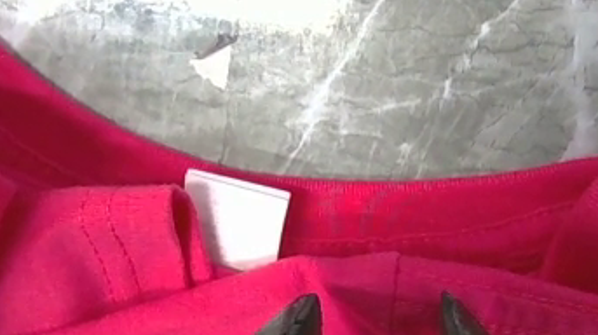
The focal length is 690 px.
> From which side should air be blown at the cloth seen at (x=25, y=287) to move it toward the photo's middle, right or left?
Left.
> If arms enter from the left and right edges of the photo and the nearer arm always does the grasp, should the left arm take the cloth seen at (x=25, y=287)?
Yes.
